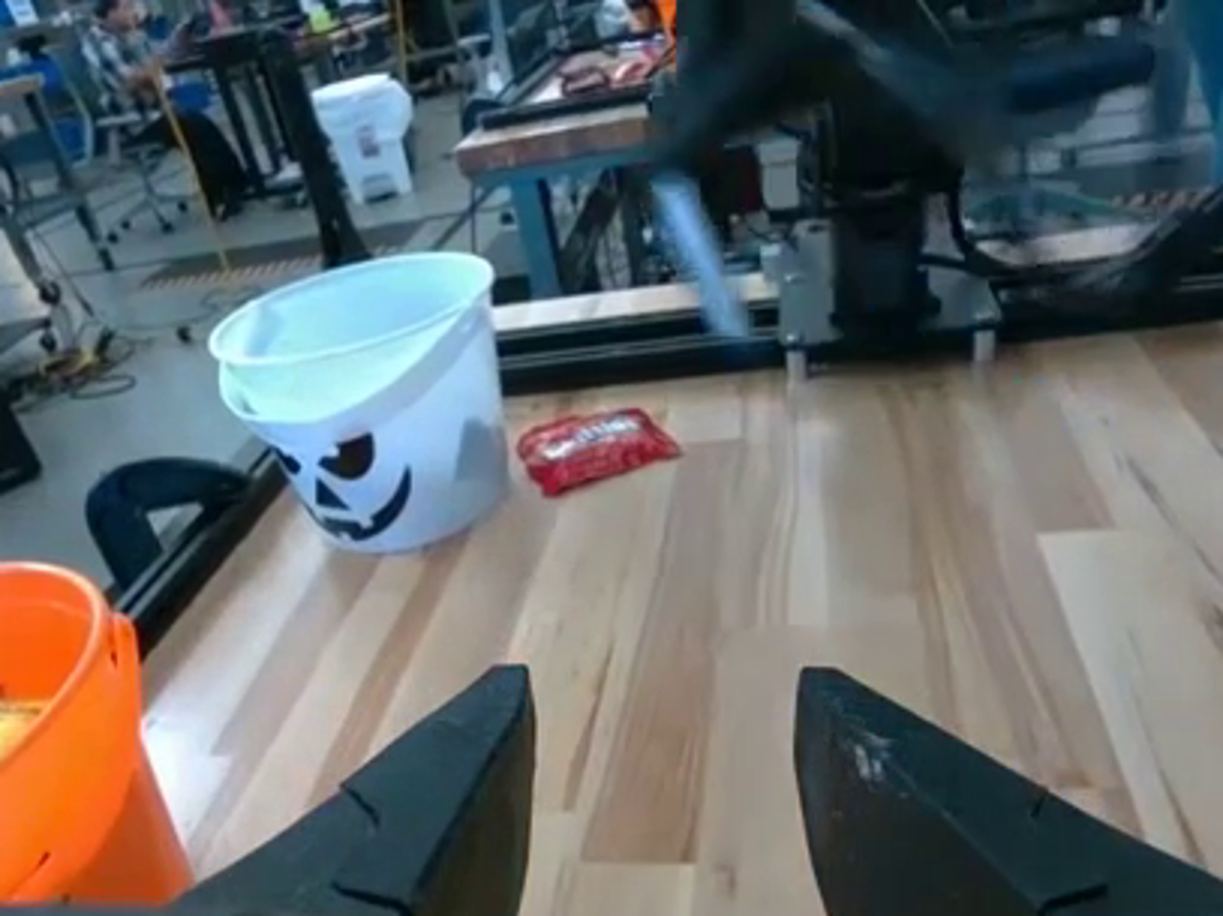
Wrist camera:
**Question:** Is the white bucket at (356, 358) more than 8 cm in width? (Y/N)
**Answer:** Y

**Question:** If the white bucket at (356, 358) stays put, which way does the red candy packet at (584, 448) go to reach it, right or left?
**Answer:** left

